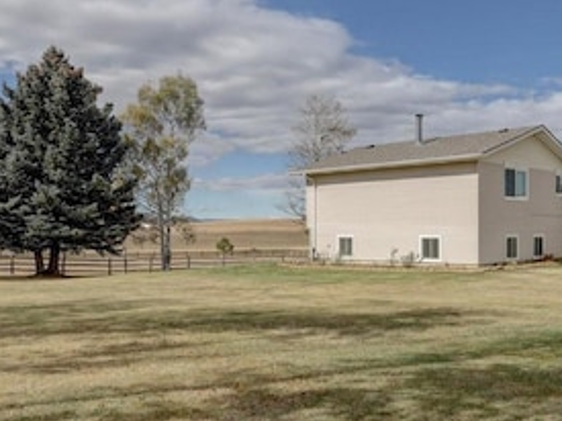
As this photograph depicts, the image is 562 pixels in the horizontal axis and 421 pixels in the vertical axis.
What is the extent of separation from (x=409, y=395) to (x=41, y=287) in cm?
2045

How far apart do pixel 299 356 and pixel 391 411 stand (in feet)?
9.93

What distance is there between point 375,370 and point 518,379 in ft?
5.95

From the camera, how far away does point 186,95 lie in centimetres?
3909

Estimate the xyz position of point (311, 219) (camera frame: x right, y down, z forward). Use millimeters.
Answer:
(1735, 507, 32973)

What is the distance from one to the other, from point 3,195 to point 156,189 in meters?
9.33

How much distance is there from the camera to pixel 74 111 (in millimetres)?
32227

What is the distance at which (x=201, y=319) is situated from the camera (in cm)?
1339

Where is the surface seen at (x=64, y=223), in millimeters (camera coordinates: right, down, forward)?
(-10031, 676, 30929)

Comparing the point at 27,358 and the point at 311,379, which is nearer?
the point at 311,379

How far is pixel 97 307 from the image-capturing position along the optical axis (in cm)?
1628

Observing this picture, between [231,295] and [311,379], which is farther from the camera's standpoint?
[231,295]

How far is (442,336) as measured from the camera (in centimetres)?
1066

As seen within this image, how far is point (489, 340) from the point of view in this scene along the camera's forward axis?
10.1 metres

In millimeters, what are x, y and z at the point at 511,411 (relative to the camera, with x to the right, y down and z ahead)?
(2355, 2047, 6050)

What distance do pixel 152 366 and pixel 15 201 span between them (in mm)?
24330

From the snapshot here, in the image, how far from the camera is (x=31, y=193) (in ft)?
103

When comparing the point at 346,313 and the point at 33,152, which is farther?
the point at 33,152

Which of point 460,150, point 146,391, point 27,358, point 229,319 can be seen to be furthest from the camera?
point 460,150

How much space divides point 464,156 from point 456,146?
228cm

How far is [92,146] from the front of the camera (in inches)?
1260

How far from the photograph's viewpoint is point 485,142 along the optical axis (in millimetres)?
27415

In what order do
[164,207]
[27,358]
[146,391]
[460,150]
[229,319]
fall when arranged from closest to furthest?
1. [146,391]
2. [27,358]
3. [229,319]
4. [460,150]
5. [164,207]
